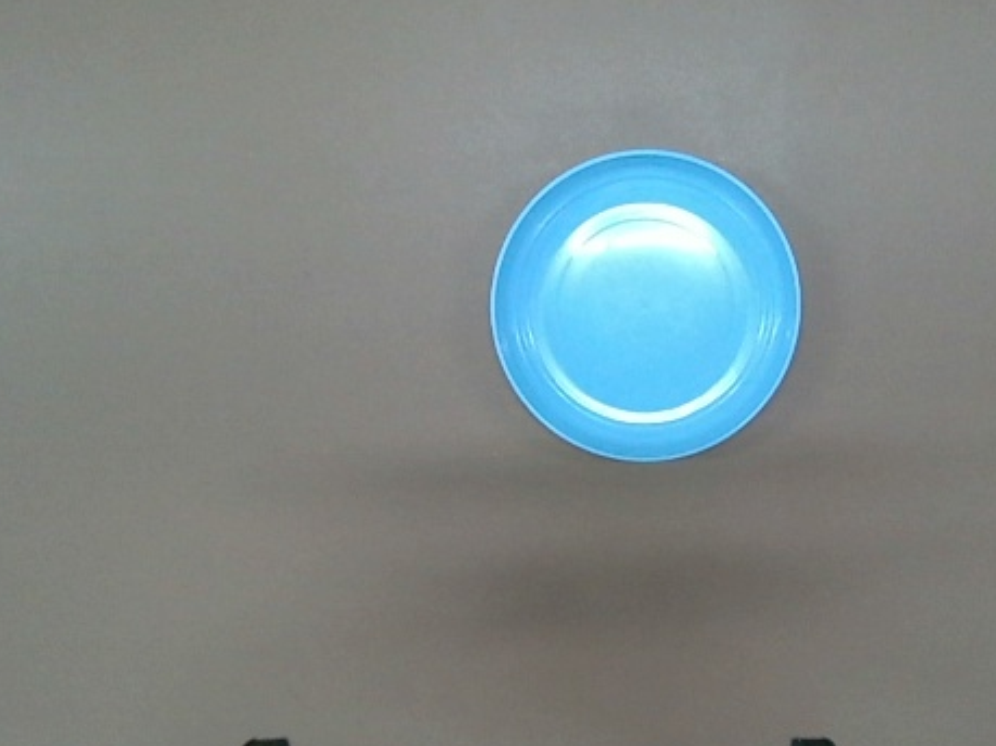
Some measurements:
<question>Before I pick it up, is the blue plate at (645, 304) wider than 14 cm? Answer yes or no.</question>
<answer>Yes.</answer>
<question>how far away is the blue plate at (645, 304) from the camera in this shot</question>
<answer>The depth is 554 mm.</answer>
